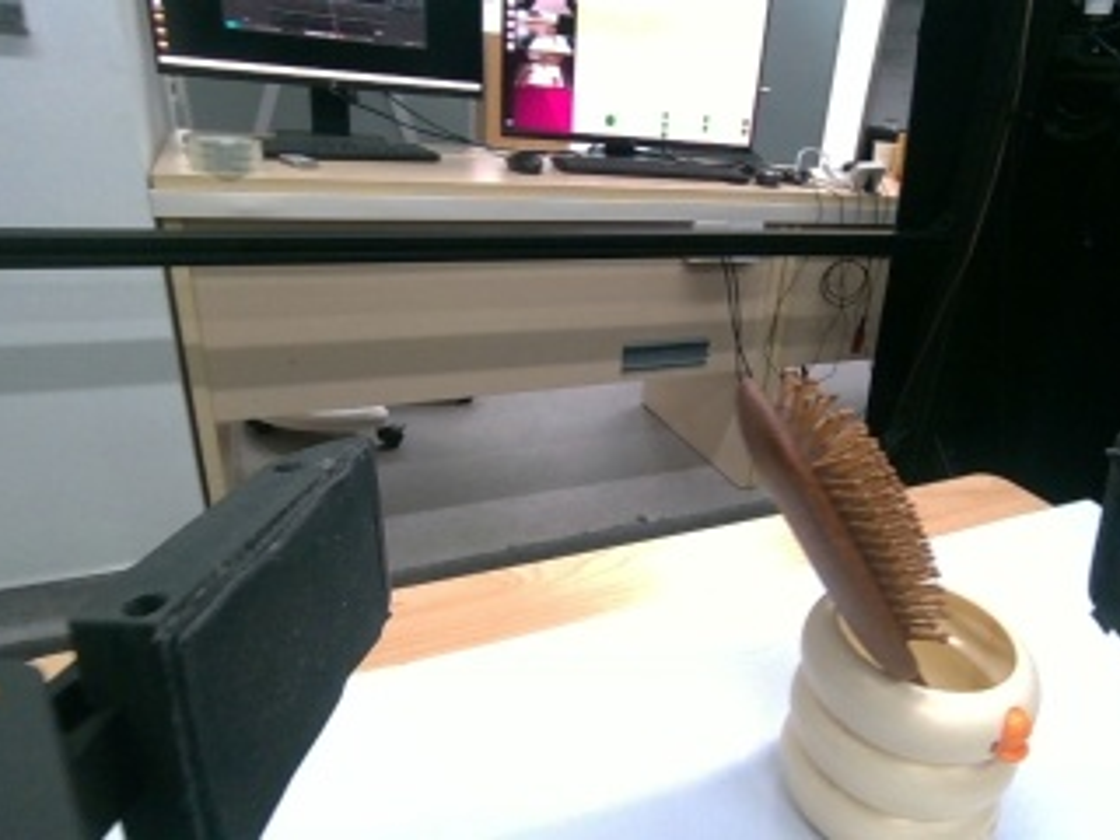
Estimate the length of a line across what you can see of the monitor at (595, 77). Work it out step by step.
Real size ~ 61.5 cm
Edge pixels: (502, 77), (761, 77)
Size in pixels = 761 - 502 = 259 px
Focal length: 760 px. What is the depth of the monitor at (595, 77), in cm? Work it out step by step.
Depth = focal length * real size / size in pixels = 760 * 61.5 / 259 = 180.5 cm
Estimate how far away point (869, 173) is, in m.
1.764
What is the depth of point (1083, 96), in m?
1.353
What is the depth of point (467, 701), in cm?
40.6
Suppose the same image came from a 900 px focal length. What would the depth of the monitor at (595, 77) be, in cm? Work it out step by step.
Depth = focal length * real size / size in pixels = 900 * 61.5 / 259 = 213.7 cm
